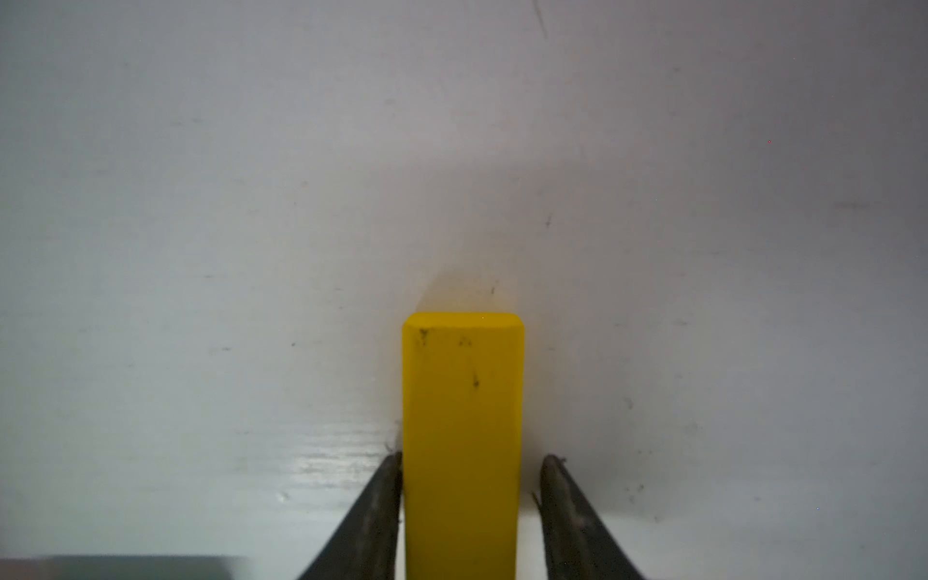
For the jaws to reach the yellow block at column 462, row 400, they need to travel 0.005 metres to the left, 0.031 metres up and 0.004 metres back.
